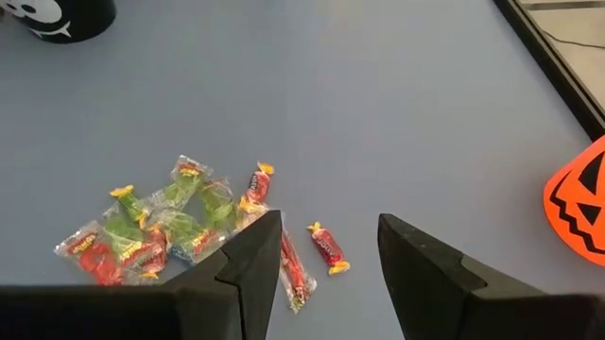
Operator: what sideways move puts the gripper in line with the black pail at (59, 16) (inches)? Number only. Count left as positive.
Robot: 11.7
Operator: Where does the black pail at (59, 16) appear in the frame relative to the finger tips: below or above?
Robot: above
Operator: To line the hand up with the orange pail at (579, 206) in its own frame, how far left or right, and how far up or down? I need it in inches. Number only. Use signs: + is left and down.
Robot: -9.7, 2.9
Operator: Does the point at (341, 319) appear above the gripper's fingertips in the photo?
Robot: no
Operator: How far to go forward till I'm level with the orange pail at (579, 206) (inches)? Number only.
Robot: 6.3
